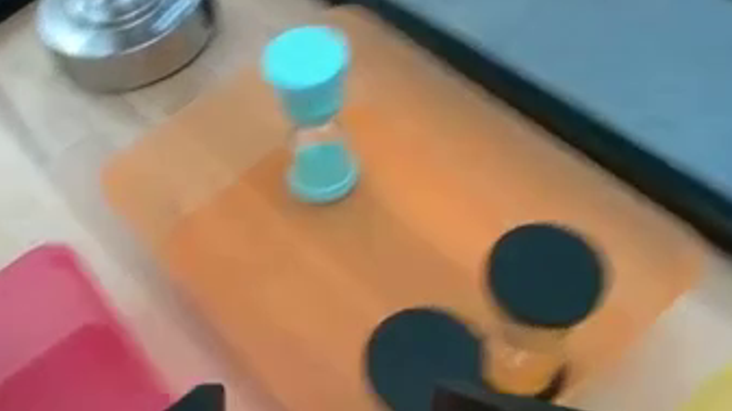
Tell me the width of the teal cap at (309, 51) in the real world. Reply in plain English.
It's about 41 mm across.
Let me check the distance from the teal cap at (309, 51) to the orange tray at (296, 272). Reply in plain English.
That's roughly 124 mm.
